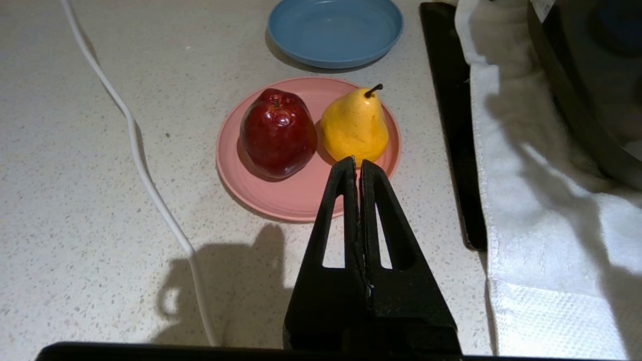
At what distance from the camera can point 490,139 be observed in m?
0.349

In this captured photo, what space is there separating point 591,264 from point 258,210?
0.289 metres

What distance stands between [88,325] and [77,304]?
0.021 metres

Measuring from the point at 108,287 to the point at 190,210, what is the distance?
8.8cm

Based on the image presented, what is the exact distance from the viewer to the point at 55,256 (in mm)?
274

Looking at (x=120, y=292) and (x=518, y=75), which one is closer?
(x=120, y=292)

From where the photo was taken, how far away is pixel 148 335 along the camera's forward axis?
0.794ft

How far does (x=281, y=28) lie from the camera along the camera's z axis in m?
0.438

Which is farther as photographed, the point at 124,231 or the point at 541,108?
the point at 541,108

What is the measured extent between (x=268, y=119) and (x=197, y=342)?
0.178 metres

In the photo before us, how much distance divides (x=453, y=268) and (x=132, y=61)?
1.464 ft

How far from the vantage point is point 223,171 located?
0.299m

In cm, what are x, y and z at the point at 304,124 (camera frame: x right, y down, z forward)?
(-1.4, -5.2, 27.0)

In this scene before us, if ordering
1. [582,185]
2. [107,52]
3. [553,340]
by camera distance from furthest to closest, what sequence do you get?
[107,52] → [582,185] → [553,340]

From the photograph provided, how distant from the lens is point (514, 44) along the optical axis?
427 millimetres

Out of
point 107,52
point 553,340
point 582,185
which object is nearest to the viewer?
point 553,340

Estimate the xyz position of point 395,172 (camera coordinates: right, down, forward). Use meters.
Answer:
(0.076, -0.014, 0.330)

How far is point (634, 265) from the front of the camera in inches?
10.76

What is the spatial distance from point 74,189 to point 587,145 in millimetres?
500

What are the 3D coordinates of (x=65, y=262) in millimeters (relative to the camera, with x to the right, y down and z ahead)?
(-217, 64, 271)

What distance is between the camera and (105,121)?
0.355 meters

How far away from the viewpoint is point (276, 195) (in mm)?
302
